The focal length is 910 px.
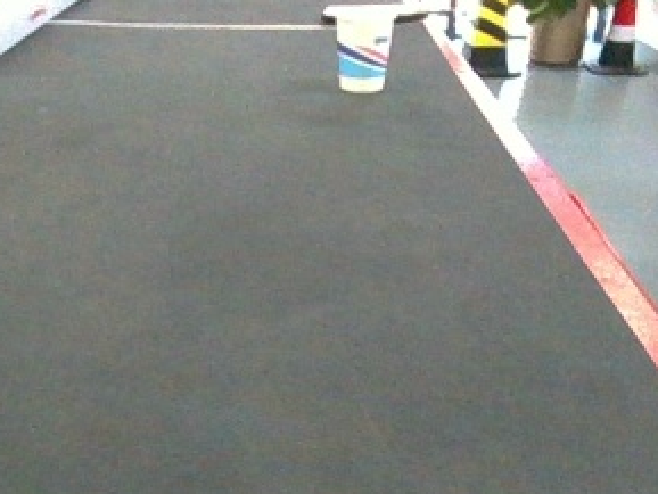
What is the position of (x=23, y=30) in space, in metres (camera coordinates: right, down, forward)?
(-0.440, -0.310, 1.330)

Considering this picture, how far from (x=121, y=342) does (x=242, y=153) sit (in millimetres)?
386

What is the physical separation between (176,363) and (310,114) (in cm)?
54.4

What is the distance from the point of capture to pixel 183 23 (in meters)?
1.466

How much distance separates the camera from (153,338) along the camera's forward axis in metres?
0.573

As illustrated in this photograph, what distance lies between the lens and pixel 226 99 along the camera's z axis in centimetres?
107.8

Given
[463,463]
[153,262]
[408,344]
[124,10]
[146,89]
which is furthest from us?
[124,10]

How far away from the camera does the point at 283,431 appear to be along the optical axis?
485 millimetres

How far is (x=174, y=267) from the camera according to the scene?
67.3 centimetres

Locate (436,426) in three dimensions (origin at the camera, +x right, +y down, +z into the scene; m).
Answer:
(0.058, 0.099, 0.500)

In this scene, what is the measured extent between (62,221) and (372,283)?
0.264 meters

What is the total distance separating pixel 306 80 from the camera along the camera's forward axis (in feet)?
3.803

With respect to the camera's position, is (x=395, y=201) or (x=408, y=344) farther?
(x=395, y=201)

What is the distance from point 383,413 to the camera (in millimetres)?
509

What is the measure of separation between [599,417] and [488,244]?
248 millimetres

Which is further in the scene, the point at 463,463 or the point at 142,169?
the point at 142,169

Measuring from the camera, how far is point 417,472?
460 mm

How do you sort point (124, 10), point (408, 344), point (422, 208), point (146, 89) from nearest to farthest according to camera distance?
1. point (408, 344)
2. point (422, 208)
3. point (146, 89)
4. point (124, 10)

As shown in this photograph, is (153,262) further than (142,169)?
No

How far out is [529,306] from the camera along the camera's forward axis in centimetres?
64.7

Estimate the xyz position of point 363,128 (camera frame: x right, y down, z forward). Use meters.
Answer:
(0.034, -0.123, 0.997)

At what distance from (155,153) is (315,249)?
0.264m

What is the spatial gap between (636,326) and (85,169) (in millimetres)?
508
